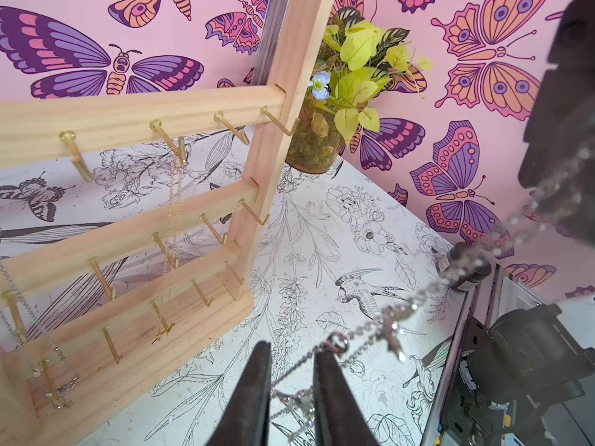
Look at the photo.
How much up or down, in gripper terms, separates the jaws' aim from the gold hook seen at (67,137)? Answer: 5.4 centimetres up.
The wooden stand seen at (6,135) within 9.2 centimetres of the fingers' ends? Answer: No.
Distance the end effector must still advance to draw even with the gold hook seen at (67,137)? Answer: ~6.5 centimetres.
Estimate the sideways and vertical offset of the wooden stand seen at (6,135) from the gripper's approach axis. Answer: 11.8 centimetres left, 5.8 centimetres up.
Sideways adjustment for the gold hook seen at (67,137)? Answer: 10.4 centimetres left.
